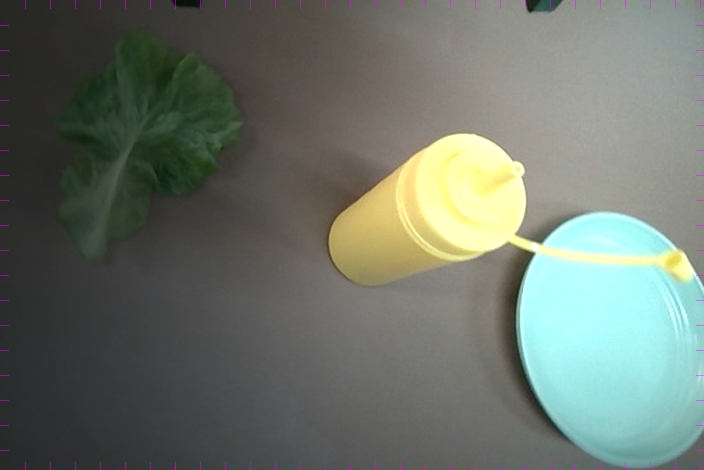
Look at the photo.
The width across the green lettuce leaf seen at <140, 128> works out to one hundred seven millimetres.
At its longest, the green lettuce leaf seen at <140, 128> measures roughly one hundred fifty-one millimetres.
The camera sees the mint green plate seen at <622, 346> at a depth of four hundred sixty-three millimetres.
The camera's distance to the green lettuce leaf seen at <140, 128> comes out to three hundred eighty-two millimetres.
